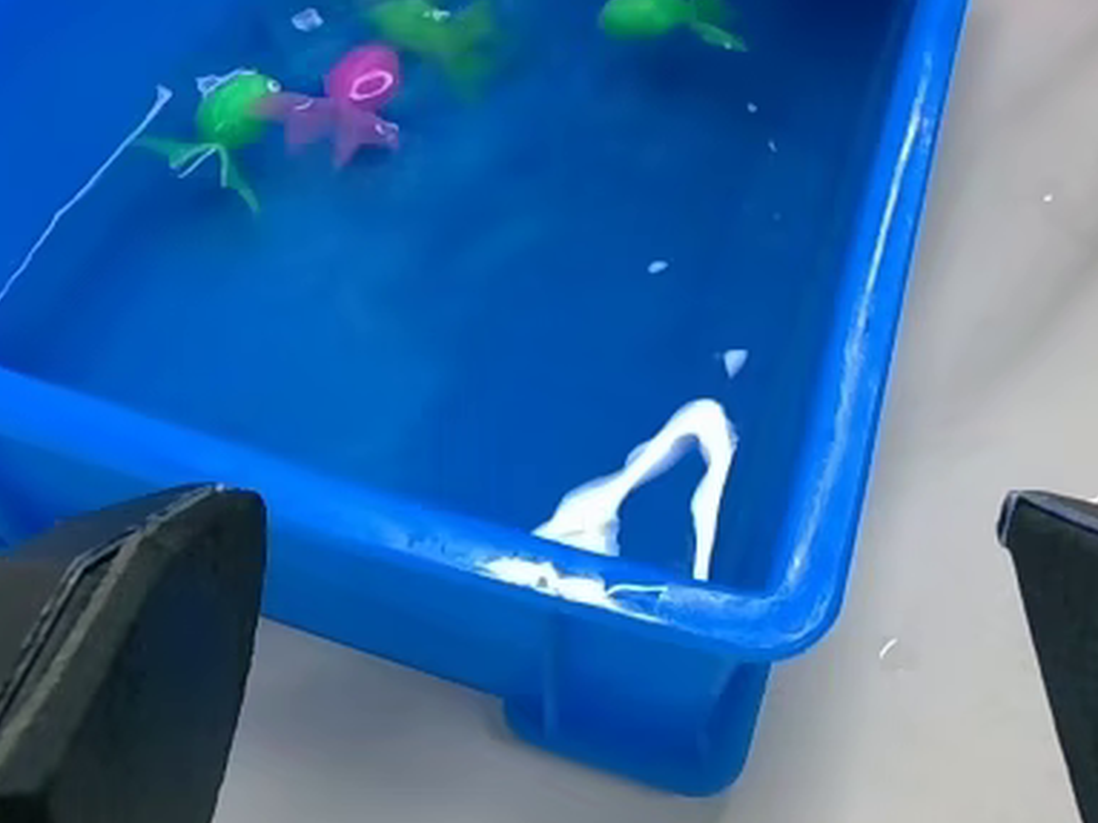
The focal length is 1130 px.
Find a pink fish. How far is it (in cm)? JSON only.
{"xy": [365, 78], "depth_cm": 27.6}
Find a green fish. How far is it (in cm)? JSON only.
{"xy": [646, 12], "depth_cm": 29.4}
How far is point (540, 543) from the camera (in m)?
0.155
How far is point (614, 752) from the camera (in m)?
0.208
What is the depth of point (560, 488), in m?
0.234
